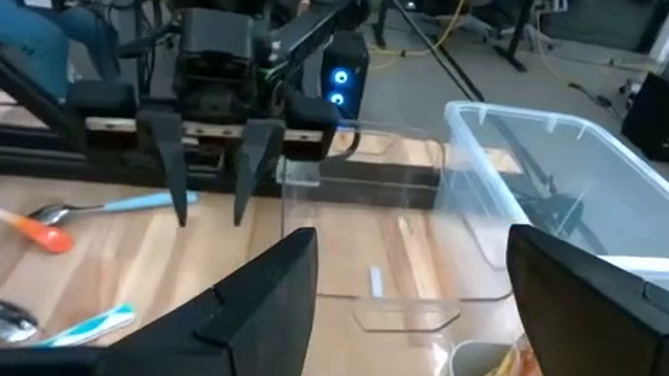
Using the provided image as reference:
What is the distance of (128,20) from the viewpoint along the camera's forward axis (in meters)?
1.473

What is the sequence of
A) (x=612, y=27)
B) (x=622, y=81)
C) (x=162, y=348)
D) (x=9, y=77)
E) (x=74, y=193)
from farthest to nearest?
(x=612, y=27)
(x=622, y=81)
(x=74, y=193)
(x=9, y=77)
(x=162, y=348)

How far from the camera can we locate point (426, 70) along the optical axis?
3608 mm

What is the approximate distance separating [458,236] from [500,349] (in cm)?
16.6

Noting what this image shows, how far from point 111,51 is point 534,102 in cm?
280.3

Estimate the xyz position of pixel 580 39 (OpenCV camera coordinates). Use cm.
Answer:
(267.4, -162.3, 470.9)

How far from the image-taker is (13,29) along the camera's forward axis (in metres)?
1.459

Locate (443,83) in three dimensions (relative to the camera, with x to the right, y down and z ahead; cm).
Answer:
(83.3, -79.8, 341.4)

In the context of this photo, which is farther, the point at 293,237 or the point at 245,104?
the point at 245,104

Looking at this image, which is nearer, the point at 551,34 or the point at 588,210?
the point at 588,210

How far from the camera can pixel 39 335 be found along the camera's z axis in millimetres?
362

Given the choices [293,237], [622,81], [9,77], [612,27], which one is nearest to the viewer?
[293,237]

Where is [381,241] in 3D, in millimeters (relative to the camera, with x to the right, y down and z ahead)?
(52, 58, 503)

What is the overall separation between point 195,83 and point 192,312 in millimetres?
297

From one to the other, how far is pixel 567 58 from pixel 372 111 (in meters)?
2.894

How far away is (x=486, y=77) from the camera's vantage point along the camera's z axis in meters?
3.618

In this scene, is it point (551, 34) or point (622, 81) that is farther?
point (551, 34)

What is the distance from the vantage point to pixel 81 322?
1.231 ft

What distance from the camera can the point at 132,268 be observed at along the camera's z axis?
0.427 m

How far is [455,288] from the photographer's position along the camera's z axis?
458mm

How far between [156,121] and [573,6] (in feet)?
17.371

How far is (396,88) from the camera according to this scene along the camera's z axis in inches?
124.92

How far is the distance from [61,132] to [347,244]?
0.310 meters
